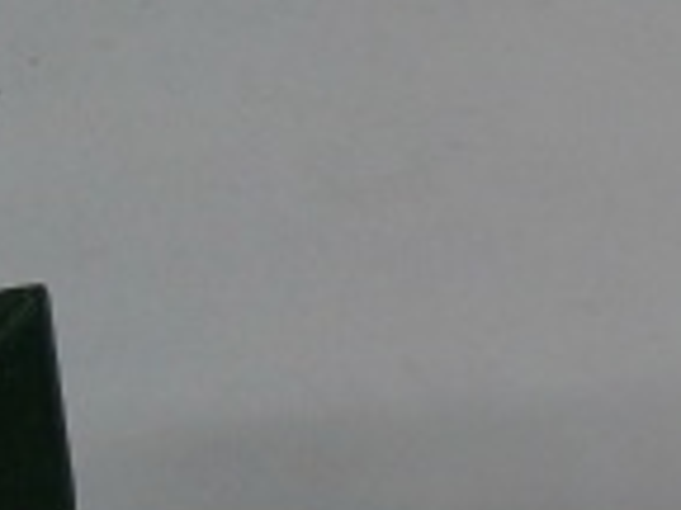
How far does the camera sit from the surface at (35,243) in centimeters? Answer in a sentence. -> The depth is 19.3 cm.
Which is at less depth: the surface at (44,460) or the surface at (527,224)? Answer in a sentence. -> The surface at (44,460) is in front.
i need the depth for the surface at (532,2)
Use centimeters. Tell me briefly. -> Maybe 24.4 cm.
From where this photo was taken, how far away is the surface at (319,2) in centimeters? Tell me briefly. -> 24.1 cm, roughly.
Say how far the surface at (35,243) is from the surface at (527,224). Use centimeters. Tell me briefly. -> Looks like 9.1 cm.
